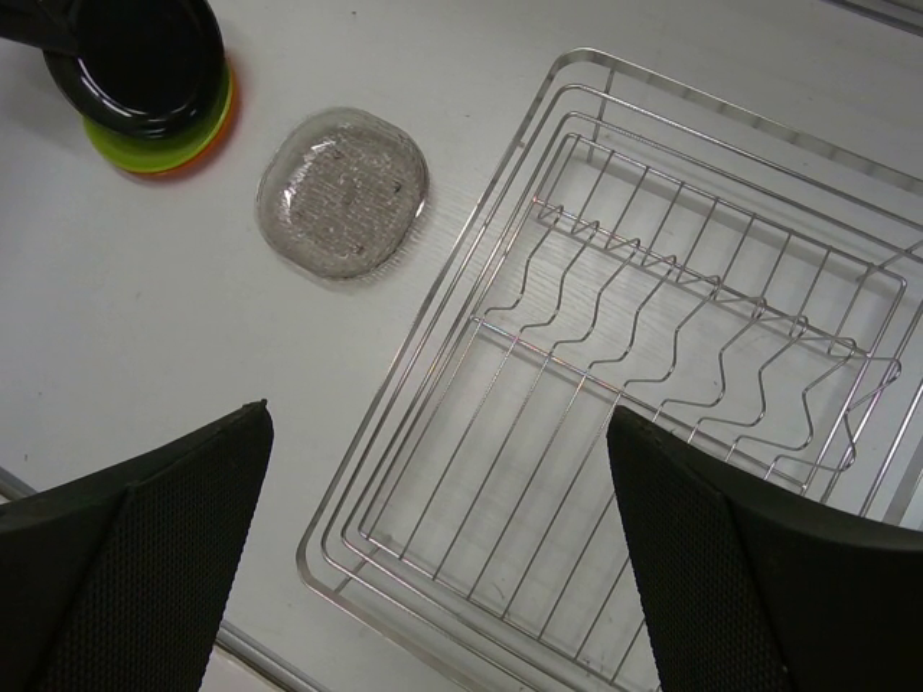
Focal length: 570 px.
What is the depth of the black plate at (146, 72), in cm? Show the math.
Real size ≈ 14.1 cm
Edges: (49, 69), (221, 69)
Size in the image = 221 - 49 = 172 px
Distance from the camera = focal length * real size / size in the image = 570 * 14.1 / 172 = 46.7 cm
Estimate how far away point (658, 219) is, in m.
0.462
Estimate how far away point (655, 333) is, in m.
0.453
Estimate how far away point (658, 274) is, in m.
0.458
